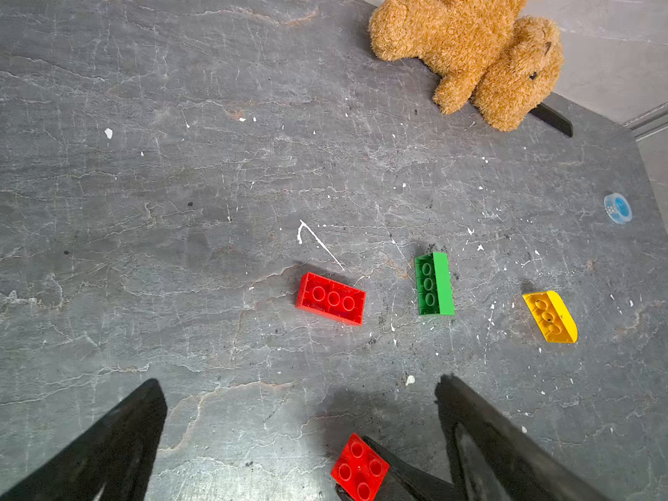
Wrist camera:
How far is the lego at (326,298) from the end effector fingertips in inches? 6.8in
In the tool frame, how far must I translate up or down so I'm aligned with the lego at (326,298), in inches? Down 3.1in
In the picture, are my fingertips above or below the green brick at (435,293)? Below
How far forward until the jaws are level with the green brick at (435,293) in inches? 7.4in
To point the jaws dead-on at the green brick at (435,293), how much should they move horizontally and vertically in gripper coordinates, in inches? Right 5.8in, then down 3.9in
